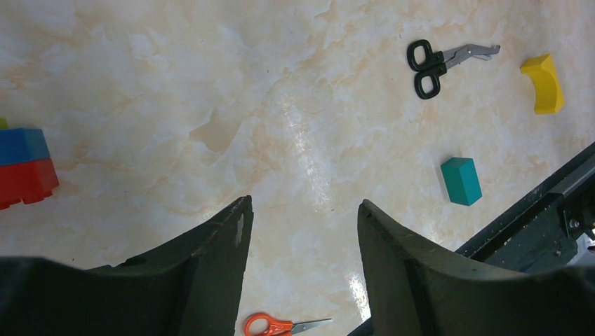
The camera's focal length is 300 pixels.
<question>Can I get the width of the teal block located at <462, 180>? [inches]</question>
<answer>Around 1.4 inches across.</answer>
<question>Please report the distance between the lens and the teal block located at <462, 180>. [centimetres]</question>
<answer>33.4 centimetres, roughly.</answer>
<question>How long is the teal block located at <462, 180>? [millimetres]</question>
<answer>Approximately 57 millimetres.</answer>
